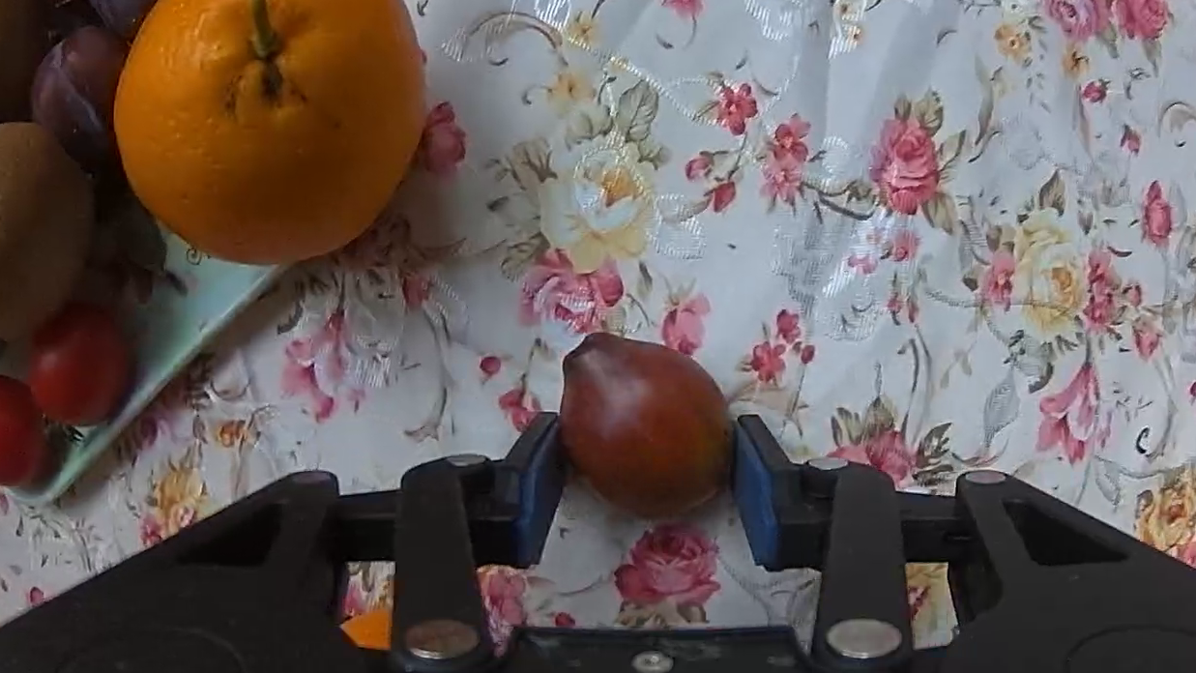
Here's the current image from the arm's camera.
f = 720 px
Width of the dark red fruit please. 3.0 centimeters
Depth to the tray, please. 16.1 centimeters
